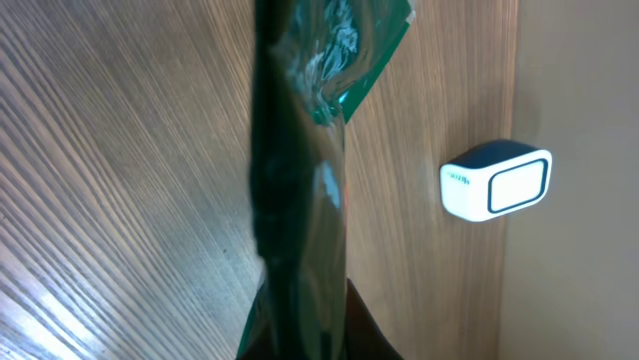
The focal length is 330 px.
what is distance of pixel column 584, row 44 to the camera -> Approximately 37.4 centimetres.
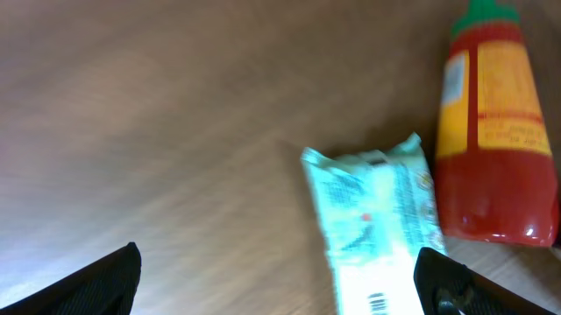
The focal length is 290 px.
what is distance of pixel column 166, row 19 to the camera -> Approximately 22.9 centimetres.
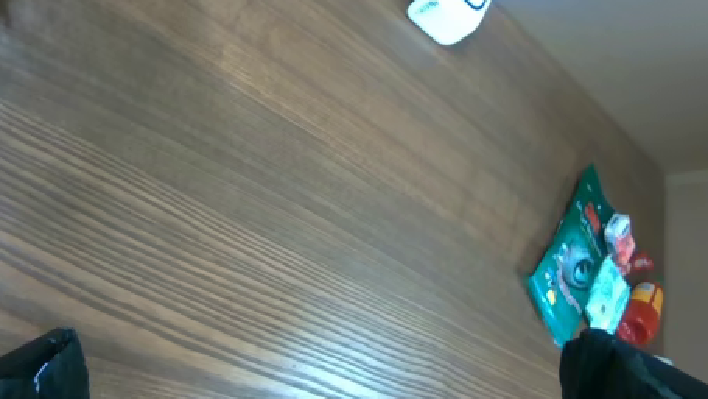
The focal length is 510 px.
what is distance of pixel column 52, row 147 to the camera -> Approximately 38.2 centimetres.
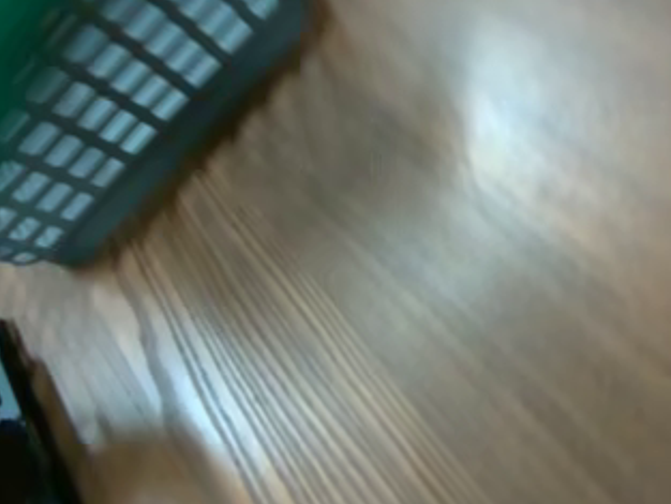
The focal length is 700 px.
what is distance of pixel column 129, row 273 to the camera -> Approximately 56.5 centimetres.
